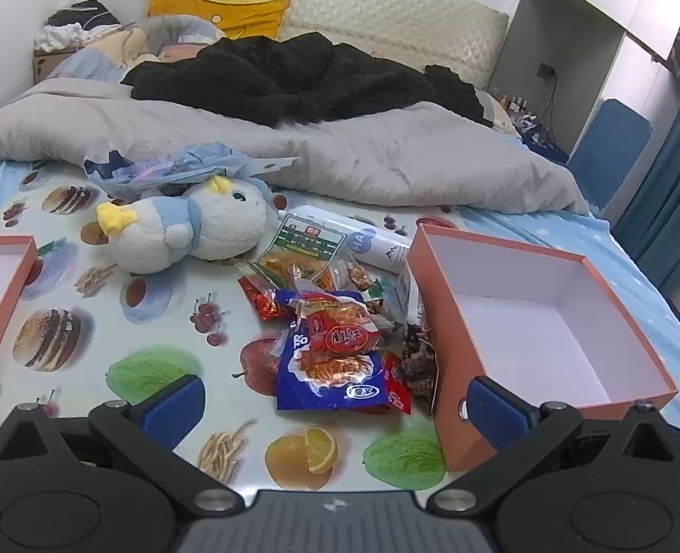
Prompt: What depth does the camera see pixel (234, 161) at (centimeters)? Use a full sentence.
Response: From the viewpoint of this photo, pixel (234, 161) is 54 cm away.

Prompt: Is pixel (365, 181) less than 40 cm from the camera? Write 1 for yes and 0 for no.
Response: 0

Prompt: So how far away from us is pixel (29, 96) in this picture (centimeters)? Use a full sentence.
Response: Looking through the camera, pixel (29, 96) is about 69 cm away.

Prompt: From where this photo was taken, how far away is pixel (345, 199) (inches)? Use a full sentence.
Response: Along the camera's viewing axis, pixel (345, 199) is 30 in out.

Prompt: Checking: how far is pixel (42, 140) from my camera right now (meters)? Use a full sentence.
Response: Measured from the camera, pixel (42, 140) is 0.60 m away.

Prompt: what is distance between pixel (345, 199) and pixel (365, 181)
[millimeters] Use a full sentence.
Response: The vector from pixel (345, 199) to pixel (365, 181) has a length of 51 mm.

